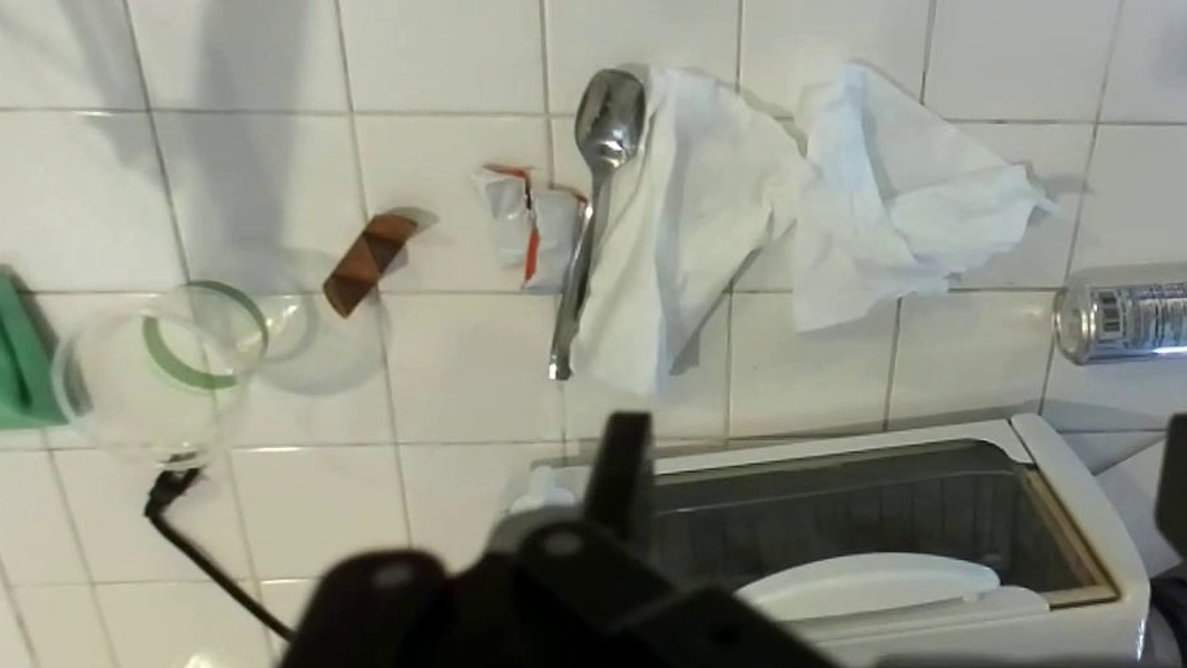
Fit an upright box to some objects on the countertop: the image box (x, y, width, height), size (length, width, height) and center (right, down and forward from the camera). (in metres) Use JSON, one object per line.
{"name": "clear plastic cup", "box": [52, 283, 216, 187], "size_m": [0.159, 0.112, 0.049], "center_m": [-0.270, 0.027, 0.634]}
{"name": "brown wrapper", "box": [323, 214, 96, 104], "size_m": [0.065, 0.025, 0.026], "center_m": [-0.135, -0.045, 0.607]}

